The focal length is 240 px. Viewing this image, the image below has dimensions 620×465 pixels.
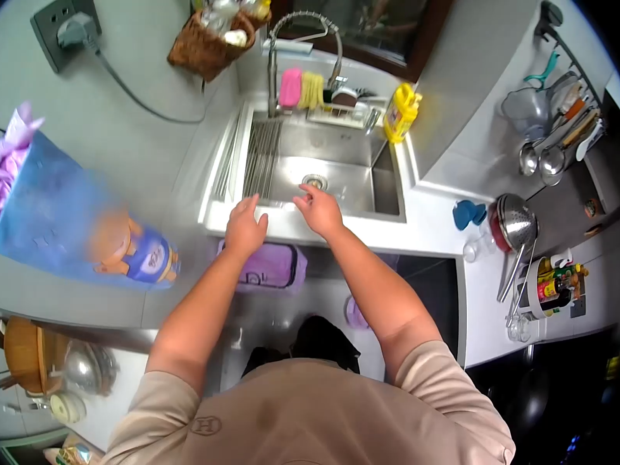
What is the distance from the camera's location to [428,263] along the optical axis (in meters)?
0.995

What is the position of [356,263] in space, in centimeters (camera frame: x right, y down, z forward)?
(7.6, 5.0, 38.5)

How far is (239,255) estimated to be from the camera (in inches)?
16.12

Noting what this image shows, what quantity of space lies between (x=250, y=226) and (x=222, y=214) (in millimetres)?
261

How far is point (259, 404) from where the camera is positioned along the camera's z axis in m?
0.213

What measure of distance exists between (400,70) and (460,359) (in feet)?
3.426

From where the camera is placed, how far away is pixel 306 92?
682mm

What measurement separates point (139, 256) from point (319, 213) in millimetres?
322

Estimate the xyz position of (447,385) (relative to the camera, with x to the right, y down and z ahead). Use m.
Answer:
(0.160, 0.170, 0.193)

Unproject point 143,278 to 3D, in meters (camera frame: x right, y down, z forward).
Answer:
(-0.193, 0.055, 0.226)

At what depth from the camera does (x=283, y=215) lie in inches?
28.27

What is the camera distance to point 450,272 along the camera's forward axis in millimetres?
797

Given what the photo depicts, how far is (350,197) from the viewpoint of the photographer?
116.2 centimetres

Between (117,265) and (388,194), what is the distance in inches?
33.16

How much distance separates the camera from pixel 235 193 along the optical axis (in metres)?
0.687

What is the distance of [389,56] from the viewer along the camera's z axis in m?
0.686

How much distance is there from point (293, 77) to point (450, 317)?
98.6 cm
